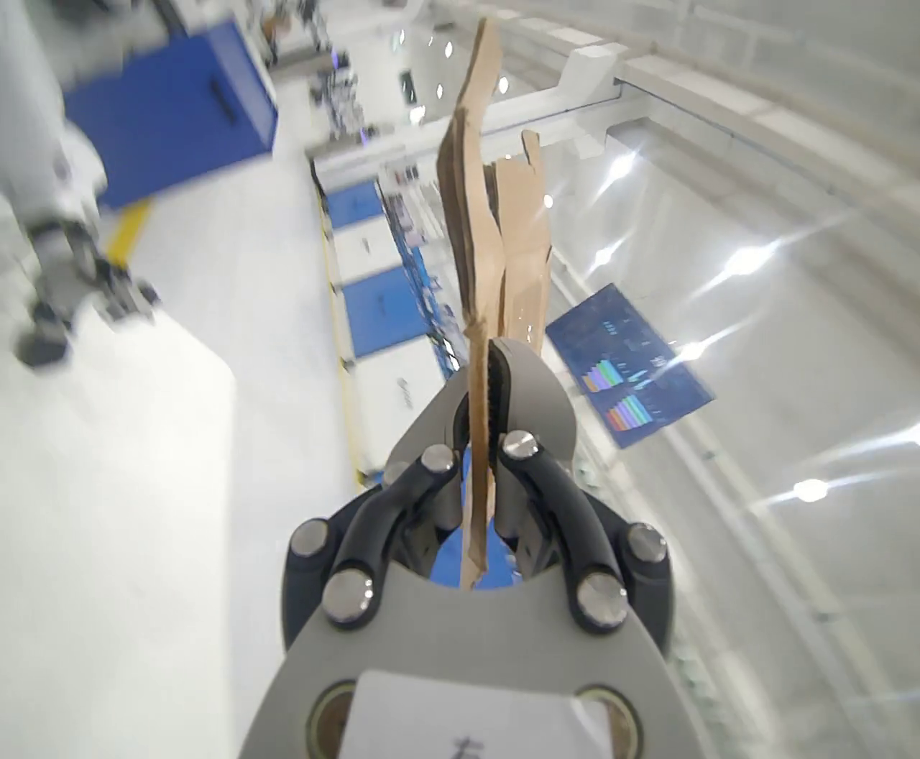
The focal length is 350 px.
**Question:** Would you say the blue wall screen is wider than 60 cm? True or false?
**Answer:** true

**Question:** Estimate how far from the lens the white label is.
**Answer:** The white label is at a depth of 4 cm.

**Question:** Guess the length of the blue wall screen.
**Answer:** At full length, the blue wall screen measures close to 185 cm.

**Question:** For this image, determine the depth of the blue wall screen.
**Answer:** The camera is separated from the blue wall screen by 428 cm.

